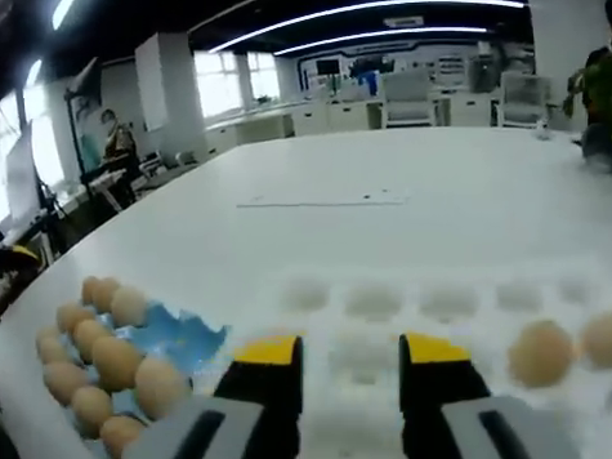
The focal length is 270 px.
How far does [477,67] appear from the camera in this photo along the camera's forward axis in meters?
2.179

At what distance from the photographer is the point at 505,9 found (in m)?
2.964

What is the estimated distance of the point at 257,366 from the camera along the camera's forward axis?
9.1 centimetres

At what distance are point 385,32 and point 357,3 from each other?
1760mm

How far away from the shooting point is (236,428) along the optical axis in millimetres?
57

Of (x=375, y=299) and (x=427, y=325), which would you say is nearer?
(x=427, y=325)

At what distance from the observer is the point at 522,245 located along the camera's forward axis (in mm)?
219

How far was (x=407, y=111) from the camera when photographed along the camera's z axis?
2.111 metres

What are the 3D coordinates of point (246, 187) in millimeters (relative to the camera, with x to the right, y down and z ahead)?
(-129, -88, 570)

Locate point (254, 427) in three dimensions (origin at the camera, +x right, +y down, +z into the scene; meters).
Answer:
(-0.017, 0.054, 0.059)

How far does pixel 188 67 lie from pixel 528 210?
16.171 feet

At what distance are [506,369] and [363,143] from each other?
0.715 meters

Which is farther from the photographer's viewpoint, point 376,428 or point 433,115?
point 433,115

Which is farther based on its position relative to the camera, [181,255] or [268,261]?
[181,255]

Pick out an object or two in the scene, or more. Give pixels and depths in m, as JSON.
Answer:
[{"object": "flat sheet", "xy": [321, 199], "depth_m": 0.432}, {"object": "blue egg tray", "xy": [182, 337], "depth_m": 0.192}, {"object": "white tray", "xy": [451, 304], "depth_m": 0.157}]

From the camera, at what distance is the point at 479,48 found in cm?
431.5

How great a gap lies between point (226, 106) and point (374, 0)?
12.299 ft

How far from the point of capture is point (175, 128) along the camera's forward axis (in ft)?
12.011
